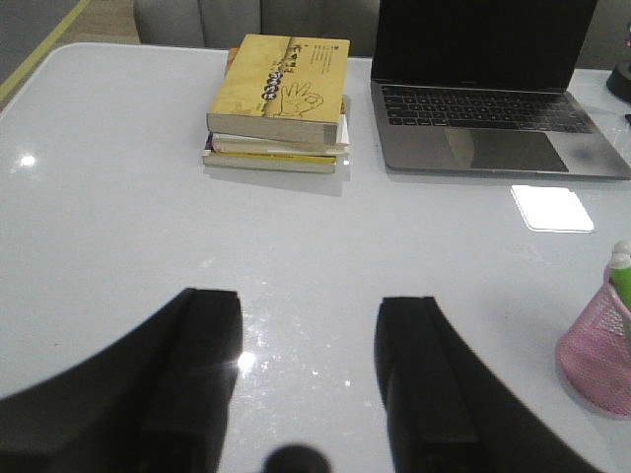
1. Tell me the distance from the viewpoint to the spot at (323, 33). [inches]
approx. 40.2 inches
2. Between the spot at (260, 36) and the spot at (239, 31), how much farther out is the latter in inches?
approx. 13.2 inches
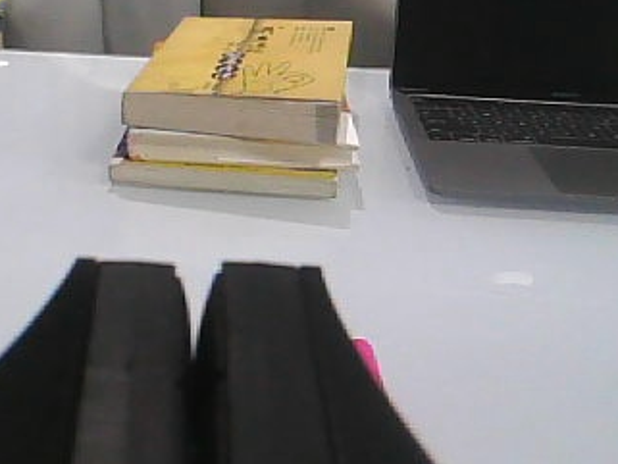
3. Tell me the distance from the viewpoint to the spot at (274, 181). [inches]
approx. 24.7 inches
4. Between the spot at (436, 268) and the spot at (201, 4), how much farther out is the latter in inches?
approx. 24.1 inches
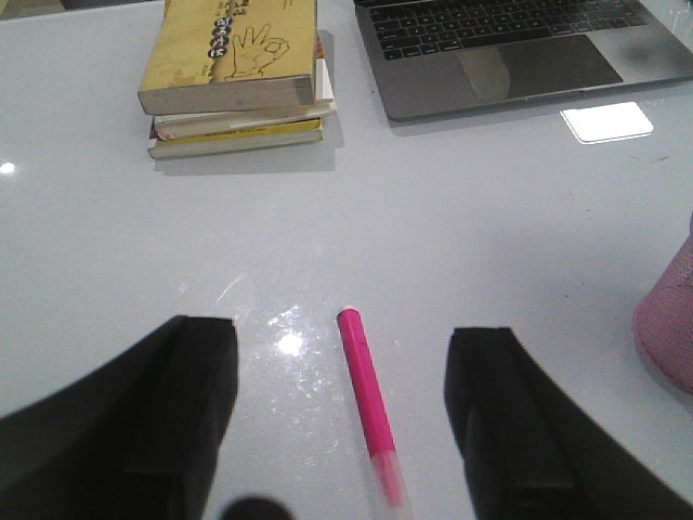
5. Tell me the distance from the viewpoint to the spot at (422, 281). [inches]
approx. 14.8 inches
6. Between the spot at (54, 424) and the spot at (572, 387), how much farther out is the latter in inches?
approx. 9.8 inches
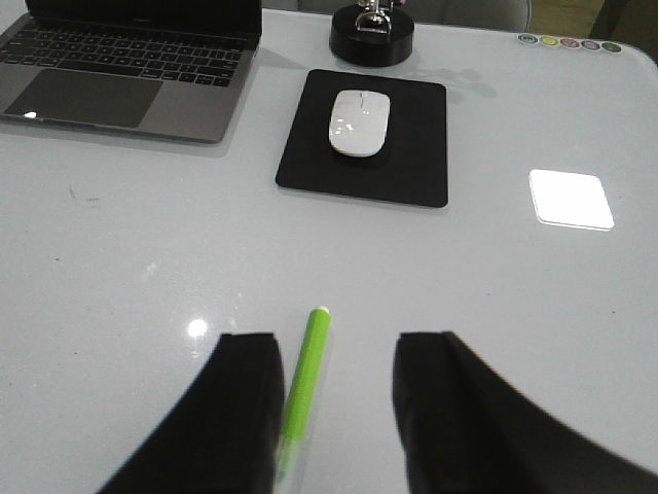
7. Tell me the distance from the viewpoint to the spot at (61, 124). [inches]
approx. 20.2 inches
